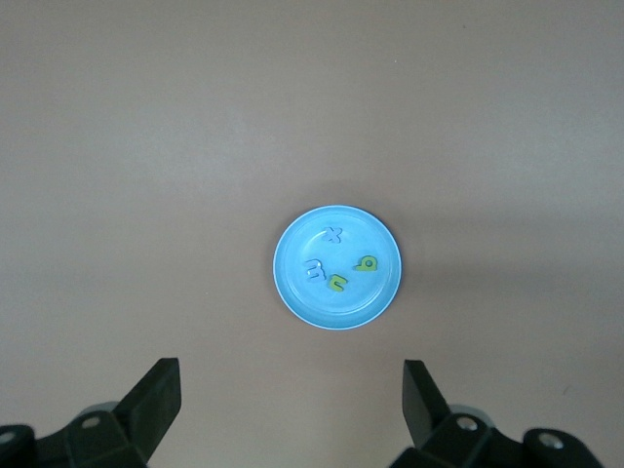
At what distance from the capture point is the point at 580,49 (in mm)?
550

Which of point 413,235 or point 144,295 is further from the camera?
point 144,295

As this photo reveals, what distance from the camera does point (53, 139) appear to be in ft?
2.016

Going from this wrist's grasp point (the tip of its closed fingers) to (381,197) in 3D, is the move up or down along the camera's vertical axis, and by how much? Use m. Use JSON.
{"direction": "up", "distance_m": 0.127}

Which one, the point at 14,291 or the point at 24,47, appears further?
the point at 14,291

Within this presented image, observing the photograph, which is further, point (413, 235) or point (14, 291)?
point (14, 291)

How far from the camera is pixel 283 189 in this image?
604mm

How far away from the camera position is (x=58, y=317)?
65.9cm

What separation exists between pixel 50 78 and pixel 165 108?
19.3cm

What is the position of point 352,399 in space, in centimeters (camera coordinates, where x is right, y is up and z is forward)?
(6.4, -27.7, 64.8)

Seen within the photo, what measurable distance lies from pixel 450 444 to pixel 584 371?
2.241 ft

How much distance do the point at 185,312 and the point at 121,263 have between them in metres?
0.136

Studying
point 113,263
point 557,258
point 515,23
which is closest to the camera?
point 515,23

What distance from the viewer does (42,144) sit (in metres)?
0.616

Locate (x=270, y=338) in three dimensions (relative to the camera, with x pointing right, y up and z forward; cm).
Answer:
(-7.6, -17.1, 64.1)

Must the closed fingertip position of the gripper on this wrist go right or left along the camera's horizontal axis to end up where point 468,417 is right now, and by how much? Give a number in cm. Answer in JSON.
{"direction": "right", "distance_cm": 5.5}

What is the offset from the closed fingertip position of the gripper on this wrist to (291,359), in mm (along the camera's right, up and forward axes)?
(-31, -144, 480)

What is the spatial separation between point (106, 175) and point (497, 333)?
694 mm

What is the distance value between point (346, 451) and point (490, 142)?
1.879ft

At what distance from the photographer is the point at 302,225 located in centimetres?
59.8

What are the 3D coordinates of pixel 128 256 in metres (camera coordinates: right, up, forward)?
(-0.316, -0.032, 0.635)

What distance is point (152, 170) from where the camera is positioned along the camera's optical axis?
2.008 feet

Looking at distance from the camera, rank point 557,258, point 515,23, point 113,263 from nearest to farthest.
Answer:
point 515,23 < point 557,258 < point 113,263

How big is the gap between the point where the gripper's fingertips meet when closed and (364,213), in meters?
0.430

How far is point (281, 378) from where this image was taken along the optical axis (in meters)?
0.651

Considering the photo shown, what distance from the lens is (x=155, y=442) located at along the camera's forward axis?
0.416 feet

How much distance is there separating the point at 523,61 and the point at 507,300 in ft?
1.205
